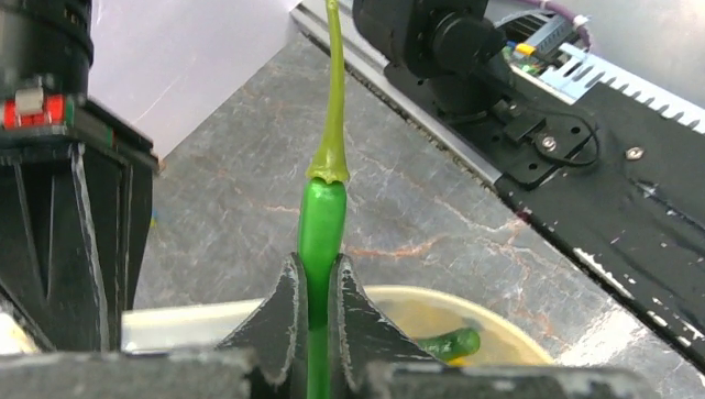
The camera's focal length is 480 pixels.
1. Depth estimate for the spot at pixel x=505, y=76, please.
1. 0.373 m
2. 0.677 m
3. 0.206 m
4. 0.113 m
1
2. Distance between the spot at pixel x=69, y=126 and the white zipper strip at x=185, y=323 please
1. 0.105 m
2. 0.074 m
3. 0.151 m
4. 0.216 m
2
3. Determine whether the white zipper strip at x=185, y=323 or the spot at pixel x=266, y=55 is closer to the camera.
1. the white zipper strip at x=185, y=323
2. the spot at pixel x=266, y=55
1
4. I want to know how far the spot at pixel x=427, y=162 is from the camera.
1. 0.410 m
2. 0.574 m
1
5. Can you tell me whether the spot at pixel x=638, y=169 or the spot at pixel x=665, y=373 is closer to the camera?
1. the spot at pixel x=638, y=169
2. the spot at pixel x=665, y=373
2
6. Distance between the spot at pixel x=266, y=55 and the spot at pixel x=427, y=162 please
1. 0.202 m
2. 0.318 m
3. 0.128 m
2
